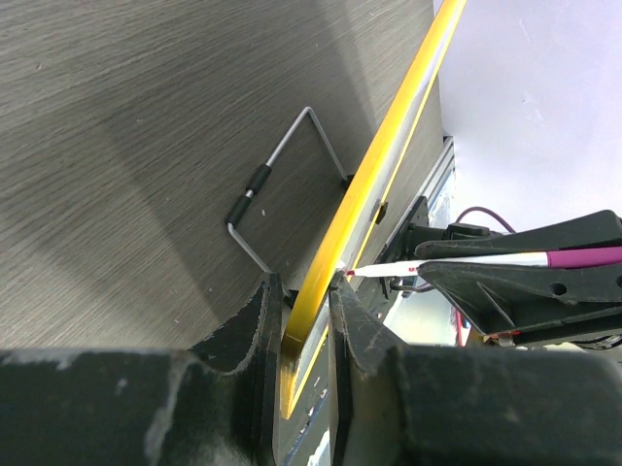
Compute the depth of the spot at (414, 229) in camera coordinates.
59.5 cm

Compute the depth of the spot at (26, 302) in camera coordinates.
18.7 cm

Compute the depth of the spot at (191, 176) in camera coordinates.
26.1 cm

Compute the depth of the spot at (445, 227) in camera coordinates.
80.7 cm

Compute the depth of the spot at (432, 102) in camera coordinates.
66.3 cm

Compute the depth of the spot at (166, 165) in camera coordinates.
24.3 cm

